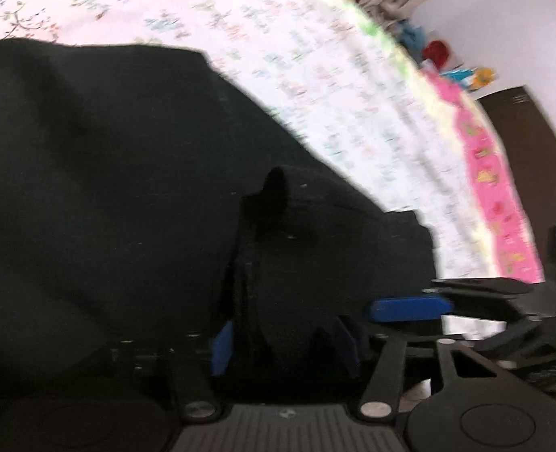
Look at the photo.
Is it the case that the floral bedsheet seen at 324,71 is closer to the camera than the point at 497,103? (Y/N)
Y
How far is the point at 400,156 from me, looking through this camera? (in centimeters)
Estimated at 43.5 centimeters.
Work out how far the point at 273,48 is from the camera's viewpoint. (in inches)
Depth: 11.7 inches.
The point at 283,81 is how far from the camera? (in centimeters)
Its depth is about 28.0 centimeters.
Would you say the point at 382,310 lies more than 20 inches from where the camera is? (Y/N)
N
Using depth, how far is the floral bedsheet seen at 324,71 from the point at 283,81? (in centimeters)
Around 11.3 centimeters, point to point.
